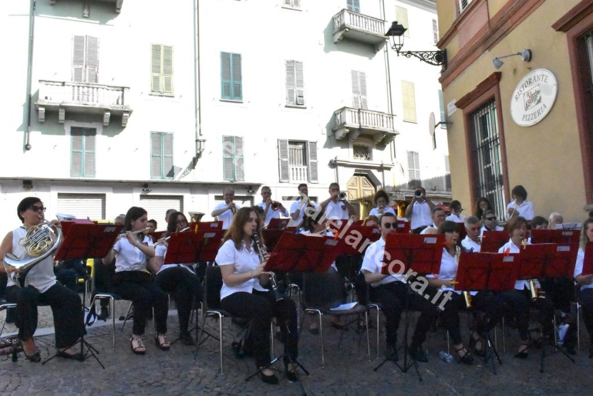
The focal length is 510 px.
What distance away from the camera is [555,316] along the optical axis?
6.28 meters

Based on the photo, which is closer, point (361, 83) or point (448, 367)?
point (448, 367)

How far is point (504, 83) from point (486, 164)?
1985mm

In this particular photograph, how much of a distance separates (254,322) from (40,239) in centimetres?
240

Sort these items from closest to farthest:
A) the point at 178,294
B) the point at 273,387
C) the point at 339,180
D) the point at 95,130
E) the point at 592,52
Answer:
the point at 273,387, the point at 178,294, the point at 592,52, the point at 95,130, the point at 339,180

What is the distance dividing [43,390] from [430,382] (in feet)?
12.1

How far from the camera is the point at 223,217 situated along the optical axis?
10.2 metres

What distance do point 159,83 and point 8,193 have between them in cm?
663

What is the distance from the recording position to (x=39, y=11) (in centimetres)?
1820

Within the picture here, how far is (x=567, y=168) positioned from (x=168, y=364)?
7.03 m

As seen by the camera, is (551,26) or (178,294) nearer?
(178,294)

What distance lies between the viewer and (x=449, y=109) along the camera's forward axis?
12875mm

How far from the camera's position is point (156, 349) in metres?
5.92

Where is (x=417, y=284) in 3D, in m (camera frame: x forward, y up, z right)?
(5.81, -0.98, 1.37)

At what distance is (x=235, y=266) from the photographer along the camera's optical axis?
5.28 meters

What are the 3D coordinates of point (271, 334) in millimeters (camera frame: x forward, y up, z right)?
(5453, -1452, -268)

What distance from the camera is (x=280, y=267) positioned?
16.1 feet

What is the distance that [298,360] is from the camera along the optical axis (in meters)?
5.70

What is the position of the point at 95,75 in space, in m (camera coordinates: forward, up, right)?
(18.80, 4.47, -7.37)

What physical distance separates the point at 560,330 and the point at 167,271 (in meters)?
4.95

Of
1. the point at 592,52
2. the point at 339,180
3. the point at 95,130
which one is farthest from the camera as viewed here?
the point at 339,180

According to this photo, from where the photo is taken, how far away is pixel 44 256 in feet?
17.0
